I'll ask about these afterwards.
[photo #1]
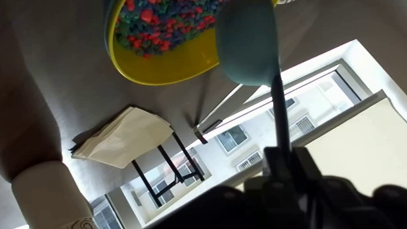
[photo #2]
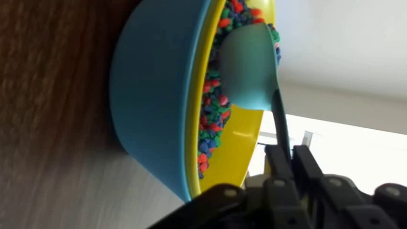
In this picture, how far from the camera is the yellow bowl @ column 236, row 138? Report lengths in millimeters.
331

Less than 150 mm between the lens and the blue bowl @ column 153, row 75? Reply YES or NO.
NO.

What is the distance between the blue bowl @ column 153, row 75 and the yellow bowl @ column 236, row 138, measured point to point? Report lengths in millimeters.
163

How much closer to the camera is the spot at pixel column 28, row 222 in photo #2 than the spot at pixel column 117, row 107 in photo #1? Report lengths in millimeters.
350

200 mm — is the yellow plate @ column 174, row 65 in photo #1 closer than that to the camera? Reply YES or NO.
NO.

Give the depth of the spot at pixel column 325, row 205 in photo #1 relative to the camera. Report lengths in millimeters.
116

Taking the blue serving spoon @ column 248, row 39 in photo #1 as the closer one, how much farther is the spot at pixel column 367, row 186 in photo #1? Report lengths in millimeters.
1318

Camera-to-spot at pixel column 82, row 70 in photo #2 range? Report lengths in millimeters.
197

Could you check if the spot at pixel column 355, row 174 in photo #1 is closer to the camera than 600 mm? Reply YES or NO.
NO.

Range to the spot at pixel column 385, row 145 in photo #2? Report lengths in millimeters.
1599

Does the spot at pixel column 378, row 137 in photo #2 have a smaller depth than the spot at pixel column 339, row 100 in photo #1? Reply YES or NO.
YES.

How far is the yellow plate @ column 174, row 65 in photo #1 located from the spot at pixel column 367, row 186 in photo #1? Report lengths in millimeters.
1391

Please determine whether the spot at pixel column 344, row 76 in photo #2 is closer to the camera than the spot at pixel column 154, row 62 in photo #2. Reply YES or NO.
NO.

